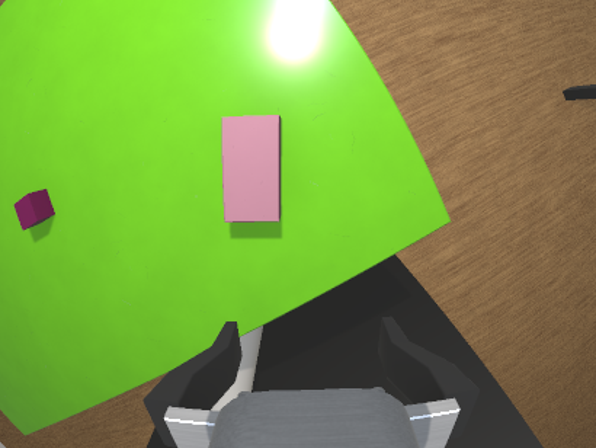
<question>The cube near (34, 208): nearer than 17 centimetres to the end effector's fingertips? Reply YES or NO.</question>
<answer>NO</answer>
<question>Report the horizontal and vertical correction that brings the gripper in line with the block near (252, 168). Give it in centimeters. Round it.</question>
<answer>left by 5 / up by 7</answer>
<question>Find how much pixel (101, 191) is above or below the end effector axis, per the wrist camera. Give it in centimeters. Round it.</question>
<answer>up by 5</answer>
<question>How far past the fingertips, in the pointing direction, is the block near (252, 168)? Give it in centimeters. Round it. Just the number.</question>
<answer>16</answer>
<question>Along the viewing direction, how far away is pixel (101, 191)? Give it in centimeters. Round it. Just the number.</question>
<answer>29</answer>
